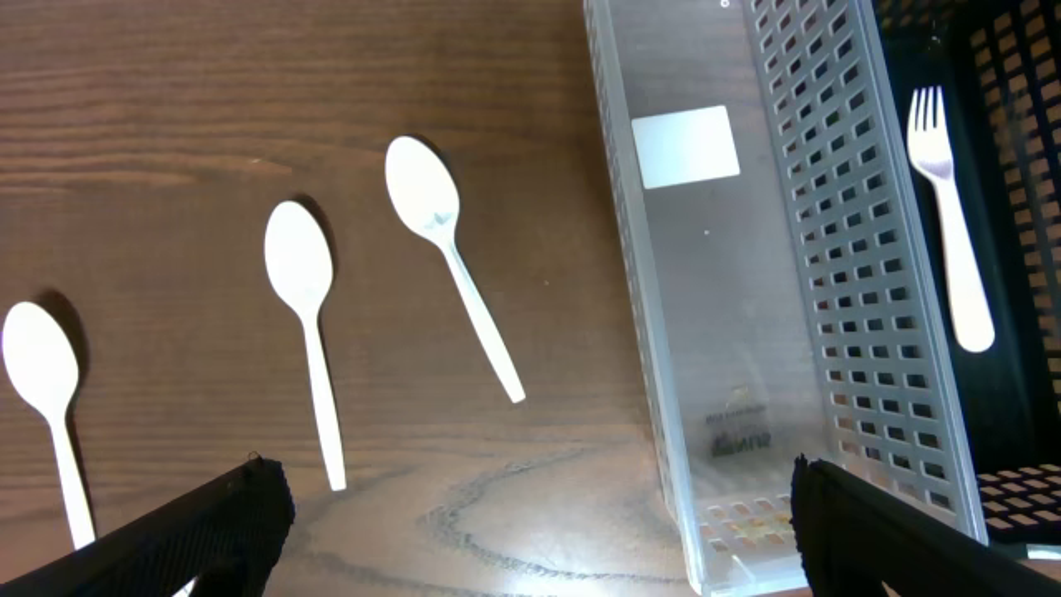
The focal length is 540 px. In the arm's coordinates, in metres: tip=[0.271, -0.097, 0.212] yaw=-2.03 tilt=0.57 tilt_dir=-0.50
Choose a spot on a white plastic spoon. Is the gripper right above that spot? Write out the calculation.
White plastic spoon: at (38, 354)
Spot straight below the gripper: (520, 400)
Error right in the picture: about -0.278 m
Error up in the picture: about 0.023 m
Picture right, in the arm's axes = (cos(yaw), sin(yaw)) = (cos(-2.03), sin(-2.03)) = (-0.443, -0.896)
Picture up, in the arm's axes = (-sin(yaw), cos(yaw)) = (0.896, -0.443)
Move = error right * picture right + error up * picture up = -0.278 * (-0.443, -0.896) + 0.023 * (0.896, -0.443) = (0.144, 0.239) m
Target = tip + move = (0.271, -0.097) + (0.144, 0.239) = (0.415, 0.142) m
Length of the move = sqrt(0.144^2 + 0.239^2) = 0.279 m
Lined up (within 0.02 m)? 0.279 >= 0.02, so no
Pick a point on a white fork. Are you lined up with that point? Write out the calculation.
White fork: at (925, 125)
Spot straight below the gripper: (520, 400)
Error right in the picture: about 0.244 m
Error up in the picture: about 0.170 m
Picture right, in the arm's axes = (cos(yaw), sin(yaw)) = (cos(-2.03), sin(-2.03)) = (-0.443, -0.896)
Picture up, in the arm's axes = (-sin(yaw), cos(yaw)) = (0.896, -0.443)
Move = error right * picture right + error up * picture up = 0.244 * (-0.443, -0.896) + 0.170 * (0.896, -0.443) = (0.044, -0.294) m
Target = tip + move = (0.271, -0.097) + (0.044, -0.294) = (0.315, -0.391) m
Length of the move = sqrt(0.044^2 + (-0.294)^2) = 0.297 m
Lined up (within 0.02 m)? 0.297 >= 0.02, so no
